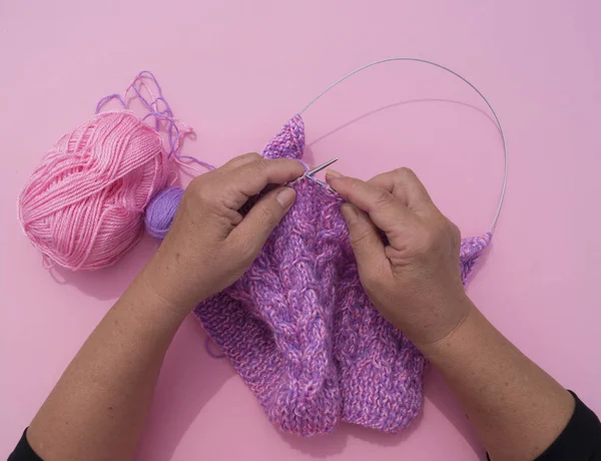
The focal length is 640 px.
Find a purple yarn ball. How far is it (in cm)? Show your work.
Pixel: (162, 211)
Opposite edges: (151, 235), (174, 187)
Apparent size = √((174 − 151)² + (235 − 187)²) = 53 px
Actual size ≈ 4.5 cm
Distance from the camera = focal length × actual size ÷ apparent size = 640 × 4.5 ÷ 53 = 54.3 cm
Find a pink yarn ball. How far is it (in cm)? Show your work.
Pixel: (94, 191)
Opposite edges: (44, 260), (142, 123)
Apparent size = √((142 − 44)² + (260 − 123)²) = 168 px
Actual size ≈ 13.9 cm
Distance from the camera = focal length × actual size ÷ apparent size = 640 × 13.9 ÷ 168 = 53.0 cm
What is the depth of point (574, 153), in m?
0.609
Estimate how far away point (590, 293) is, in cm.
59.3
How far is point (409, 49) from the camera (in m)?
0.611
